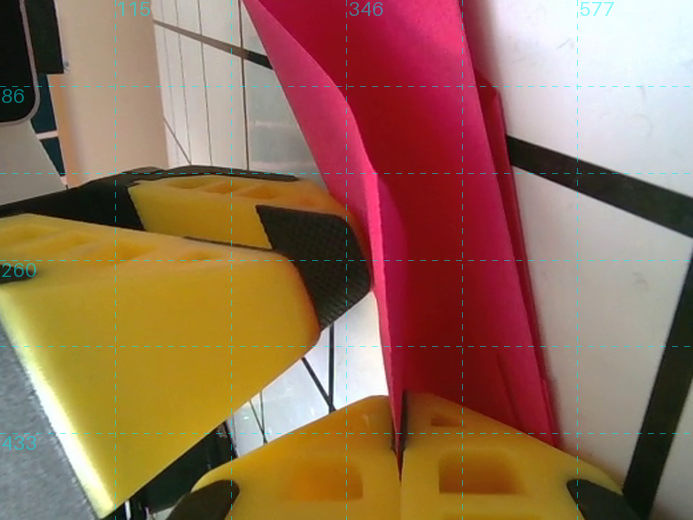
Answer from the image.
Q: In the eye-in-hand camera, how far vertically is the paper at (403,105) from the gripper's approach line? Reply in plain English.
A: That's 5.2 cm up, gripper frame.
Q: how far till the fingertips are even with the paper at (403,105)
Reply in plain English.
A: That'd be 2.1 cm.
